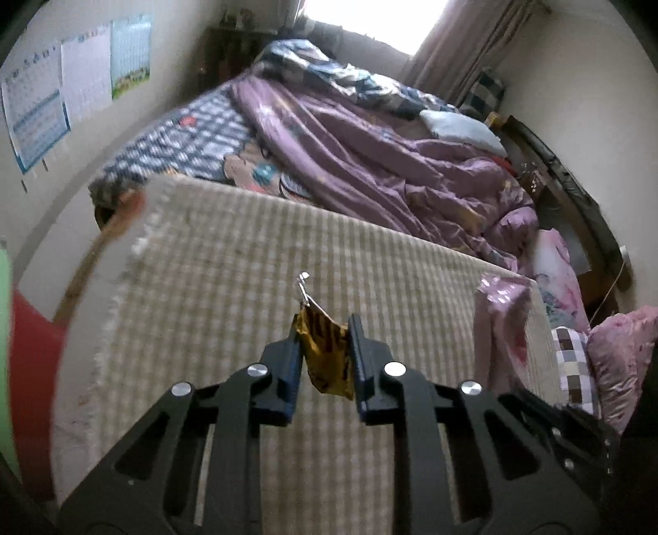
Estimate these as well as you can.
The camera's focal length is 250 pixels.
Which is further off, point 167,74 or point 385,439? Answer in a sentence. Between point 385,439 and point 167,74, the one that lies farther from the camera is point 167,74.
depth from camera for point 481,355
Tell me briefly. The depth of point 481,355 is 5.3 inches.
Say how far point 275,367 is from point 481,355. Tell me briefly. The 3D distance between point 275,367 and point 481,355 comes to 5.3 inches.
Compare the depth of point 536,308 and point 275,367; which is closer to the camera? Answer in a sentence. Of point 536,308 and point 275,367, nearest the camera position is point 275,367.
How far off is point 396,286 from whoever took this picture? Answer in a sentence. Seen from the camera, point 396,286 lies at a depth of 8.2 inches.
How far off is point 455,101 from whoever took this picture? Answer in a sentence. From the look of it, point 455,101 is 76.5 inches from the camera.
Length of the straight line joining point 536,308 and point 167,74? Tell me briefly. The distance separating point 536,308 and point 167,74 is roughly 95.2 inches.
